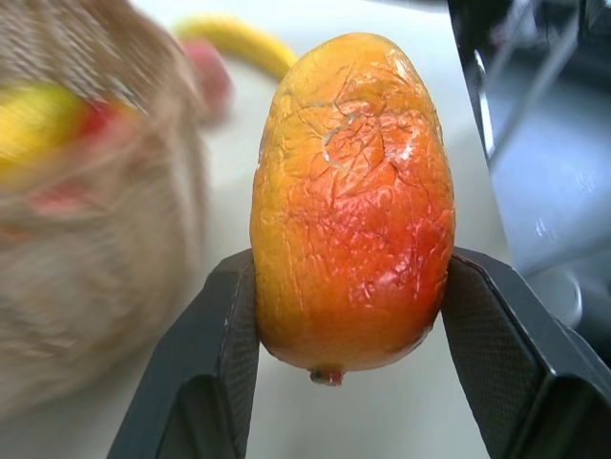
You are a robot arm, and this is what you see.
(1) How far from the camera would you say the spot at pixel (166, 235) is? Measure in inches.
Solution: It's about 6.0 in away.
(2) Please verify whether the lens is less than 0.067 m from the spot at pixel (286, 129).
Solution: nope
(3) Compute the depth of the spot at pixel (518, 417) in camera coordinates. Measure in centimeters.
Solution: The depth is 6.2 cm.
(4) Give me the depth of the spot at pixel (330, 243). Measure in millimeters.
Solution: I'd estimate 76 mm.
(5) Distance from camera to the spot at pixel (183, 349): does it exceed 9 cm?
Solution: nope
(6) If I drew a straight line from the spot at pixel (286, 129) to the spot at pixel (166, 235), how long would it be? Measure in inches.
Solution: Straight line: 3.4 in.
